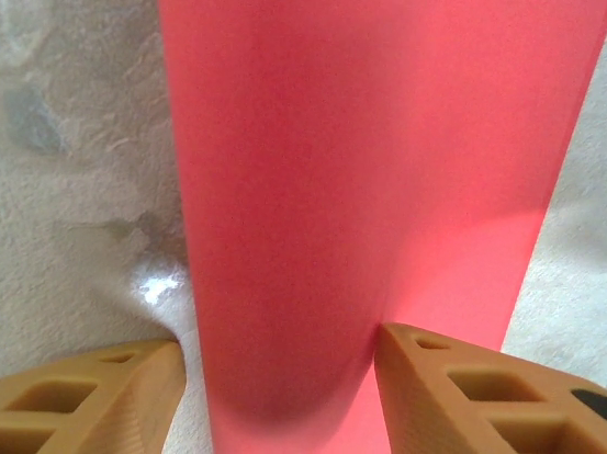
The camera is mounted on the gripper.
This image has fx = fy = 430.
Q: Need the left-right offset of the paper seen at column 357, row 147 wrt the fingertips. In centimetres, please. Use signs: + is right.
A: 1.5
